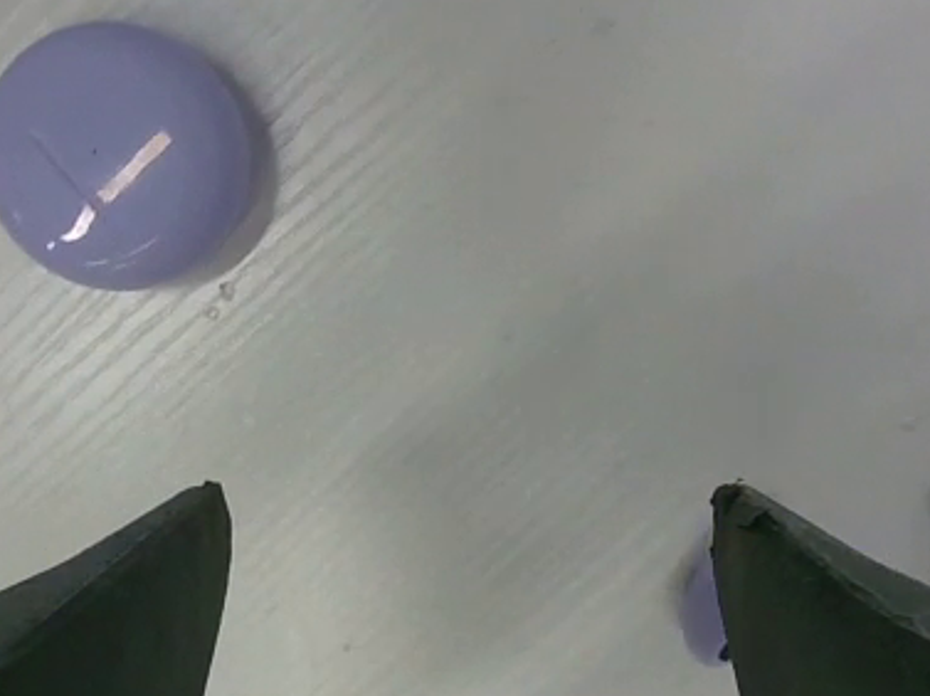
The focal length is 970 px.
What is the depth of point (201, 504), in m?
0.13
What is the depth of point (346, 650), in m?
0.20
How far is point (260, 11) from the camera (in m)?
0.18
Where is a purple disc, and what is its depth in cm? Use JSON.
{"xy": [117, 134], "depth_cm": 17.0}
